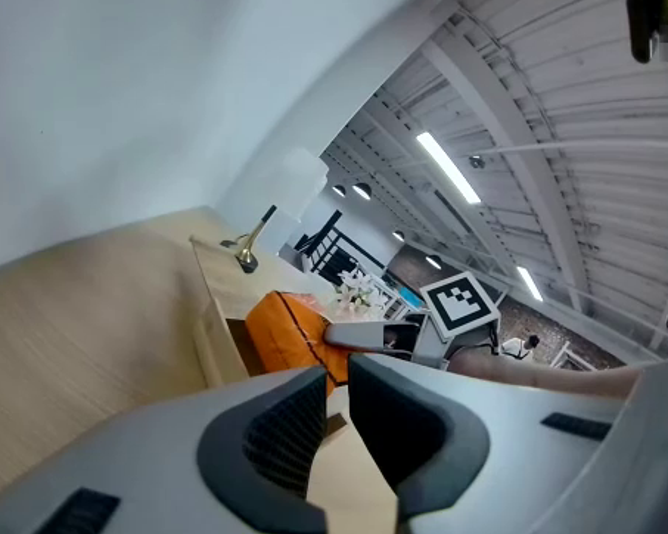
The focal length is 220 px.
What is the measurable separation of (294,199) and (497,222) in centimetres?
424.9

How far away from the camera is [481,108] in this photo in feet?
4.631

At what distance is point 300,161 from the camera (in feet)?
1.759

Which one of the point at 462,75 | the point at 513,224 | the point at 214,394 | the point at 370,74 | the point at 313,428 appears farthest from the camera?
the point at 513,224

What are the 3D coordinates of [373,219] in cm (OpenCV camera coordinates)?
(84.0, -100.9, 456.4)

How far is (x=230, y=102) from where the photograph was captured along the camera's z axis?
431mm

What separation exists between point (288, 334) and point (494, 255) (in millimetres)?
4952

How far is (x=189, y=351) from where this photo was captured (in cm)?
28.5

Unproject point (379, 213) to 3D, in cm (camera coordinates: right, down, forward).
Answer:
(96.5, -113.3, 453.7)

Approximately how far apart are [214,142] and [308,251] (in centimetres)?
403.4

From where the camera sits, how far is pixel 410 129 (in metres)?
3.008

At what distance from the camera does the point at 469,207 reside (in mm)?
3636

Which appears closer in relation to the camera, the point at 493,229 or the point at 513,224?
the point at 513,224

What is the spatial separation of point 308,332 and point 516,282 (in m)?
5.331

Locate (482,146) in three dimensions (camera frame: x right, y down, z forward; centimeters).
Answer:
(185.8, -147.4, 222.2)

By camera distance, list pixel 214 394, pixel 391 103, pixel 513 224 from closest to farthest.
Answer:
1. pixel 214 394
2. pixel 391 103
3. pixel 513 224

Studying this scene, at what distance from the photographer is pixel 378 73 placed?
3.301 feet

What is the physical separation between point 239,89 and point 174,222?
15.54 inches

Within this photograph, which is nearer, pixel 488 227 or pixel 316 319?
pixel 316 319

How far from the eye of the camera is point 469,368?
215mm

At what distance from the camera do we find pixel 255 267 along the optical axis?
656mm

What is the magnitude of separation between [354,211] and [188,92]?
4397mm

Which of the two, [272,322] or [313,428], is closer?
[313,428]
